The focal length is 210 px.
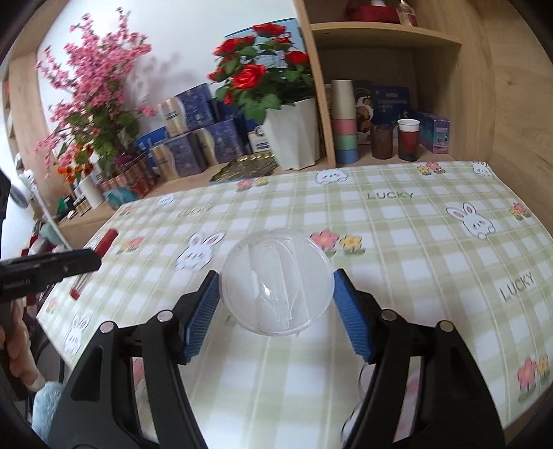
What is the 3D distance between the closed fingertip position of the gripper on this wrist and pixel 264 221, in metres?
0.24

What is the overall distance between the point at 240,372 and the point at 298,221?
0.24 meters

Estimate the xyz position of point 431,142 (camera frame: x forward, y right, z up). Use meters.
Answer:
(0.511, 0.491, 0.250)

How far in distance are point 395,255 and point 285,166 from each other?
42.2 cm

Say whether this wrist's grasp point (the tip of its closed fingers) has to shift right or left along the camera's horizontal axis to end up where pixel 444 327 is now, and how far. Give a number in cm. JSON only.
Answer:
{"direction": "right", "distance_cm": 6.3}

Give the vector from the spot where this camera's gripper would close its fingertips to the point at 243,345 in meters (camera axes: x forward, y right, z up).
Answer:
(0.065, -0.036, -0.094)

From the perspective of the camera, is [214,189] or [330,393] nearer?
[330,393]

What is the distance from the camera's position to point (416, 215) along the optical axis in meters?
0.29

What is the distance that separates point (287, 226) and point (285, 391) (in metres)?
0.24

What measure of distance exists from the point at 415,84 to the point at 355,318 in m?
0.91

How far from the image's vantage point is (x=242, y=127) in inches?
29.33

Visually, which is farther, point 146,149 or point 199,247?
point 146,149

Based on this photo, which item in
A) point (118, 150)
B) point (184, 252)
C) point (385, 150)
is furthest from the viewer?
point (118, 150)

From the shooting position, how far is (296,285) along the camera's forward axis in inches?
4.58

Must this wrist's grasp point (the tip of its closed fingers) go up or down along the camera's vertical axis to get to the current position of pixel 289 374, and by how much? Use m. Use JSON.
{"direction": "down", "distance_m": 0.106}

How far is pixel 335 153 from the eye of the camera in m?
0.55

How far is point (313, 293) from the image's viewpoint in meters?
0.11

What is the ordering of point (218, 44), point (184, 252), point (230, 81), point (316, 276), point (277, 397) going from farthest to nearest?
1. point (218, 44)
2. point (230, 81)
3. point (184, 252)
4. point (277, 397)
5. point (316, 276)

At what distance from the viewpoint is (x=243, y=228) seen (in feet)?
1.19

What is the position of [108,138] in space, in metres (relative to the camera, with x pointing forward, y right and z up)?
(0.763, -0.855, 0.419)

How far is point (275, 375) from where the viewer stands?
0.532ft

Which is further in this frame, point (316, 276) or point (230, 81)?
point (230, 81)

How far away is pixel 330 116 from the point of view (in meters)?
0.49

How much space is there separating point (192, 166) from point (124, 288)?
1.898ft

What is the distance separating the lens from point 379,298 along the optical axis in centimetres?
20.4

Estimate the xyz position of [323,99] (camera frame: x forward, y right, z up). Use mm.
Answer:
(421, 107, 278)

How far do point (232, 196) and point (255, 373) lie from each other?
0.38 meters
